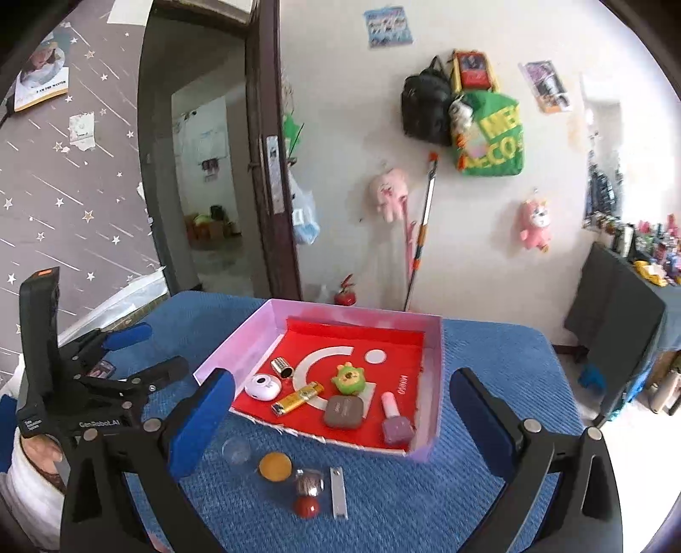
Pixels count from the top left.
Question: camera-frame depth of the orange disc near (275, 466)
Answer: 24.3 centimetres

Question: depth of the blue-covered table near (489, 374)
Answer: 35.6 centimetres

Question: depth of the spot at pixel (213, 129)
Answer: 339.7 centimetres

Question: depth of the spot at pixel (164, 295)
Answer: 77.1 centimetres

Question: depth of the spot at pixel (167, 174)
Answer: 177.2 centimetres

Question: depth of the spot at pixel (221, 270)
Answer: 306.2 centimetres

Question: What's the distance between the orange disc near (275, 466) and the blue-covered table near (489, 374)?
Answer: 33.8 centimetres

